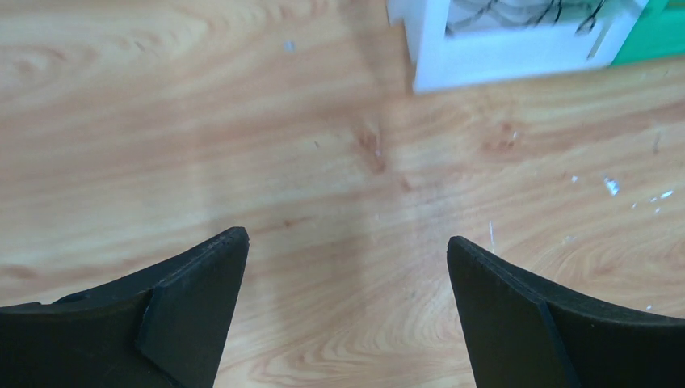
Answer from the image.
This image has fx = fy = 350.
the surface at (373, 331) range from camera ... 8 in
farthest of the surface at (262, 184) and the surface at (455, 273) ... the surface at (262, 184)
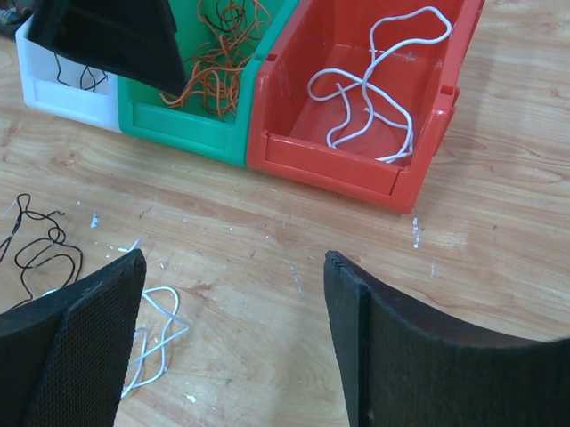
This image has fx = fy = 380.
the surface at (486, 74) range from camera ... 13 in
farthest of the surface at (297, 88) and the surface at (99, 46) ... the surface at (297, 88)
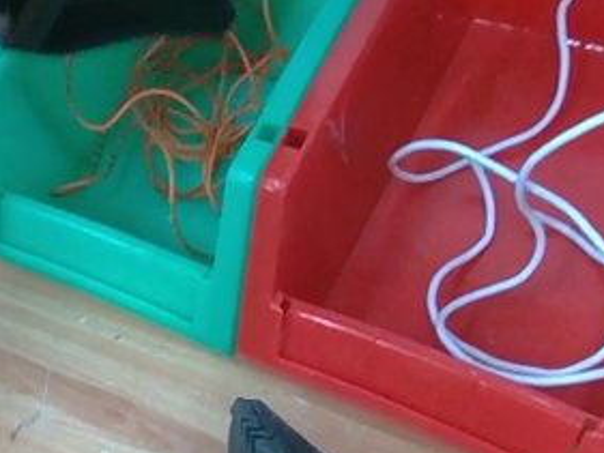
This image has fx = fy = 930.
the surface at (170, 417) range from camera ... 13 in
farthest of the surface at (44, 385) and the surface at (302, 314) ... the surface at (44, 385)
